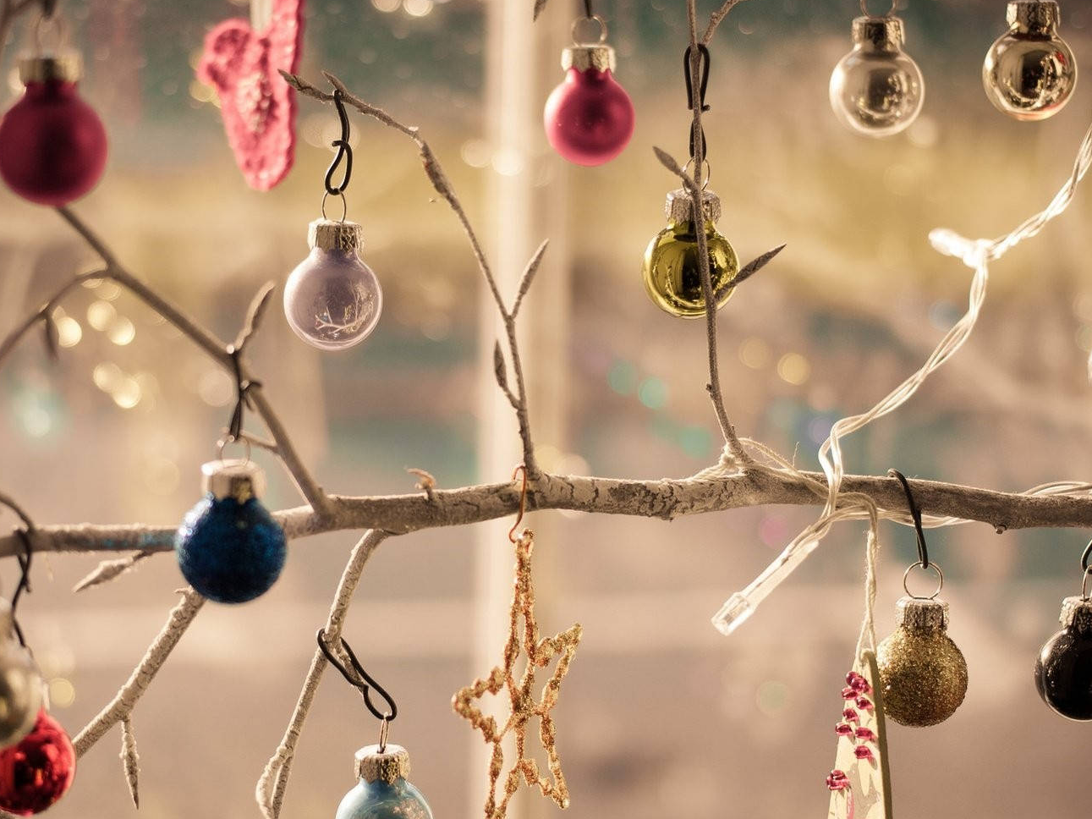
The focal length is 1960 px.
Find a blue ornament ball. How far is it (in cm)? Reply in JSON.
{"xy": [230, 536], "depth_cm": 42.5}
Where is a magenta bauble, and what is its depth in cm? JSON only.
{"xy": [50, 136], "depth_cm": 40.8}
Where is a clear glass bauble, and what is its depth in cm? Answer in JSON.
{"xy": [332, 289], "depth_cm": 49.1}
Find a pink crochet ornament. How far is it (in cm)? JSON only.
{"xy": [258, 86], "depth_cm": 48.5}
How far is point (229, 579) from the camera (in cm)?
42.5
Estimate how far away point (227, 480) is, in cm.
42.9
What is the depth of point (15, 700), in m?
0.41
